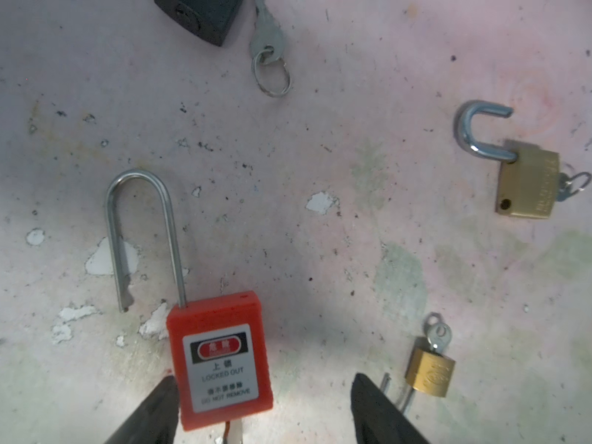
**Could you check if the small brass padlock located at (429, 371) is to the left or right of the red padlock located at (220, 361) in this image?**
right

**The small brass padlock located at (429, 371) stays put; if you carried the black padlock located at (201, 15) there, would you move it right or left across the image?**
right

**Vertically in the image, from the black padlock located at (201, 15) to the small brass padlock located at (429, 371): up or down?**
down

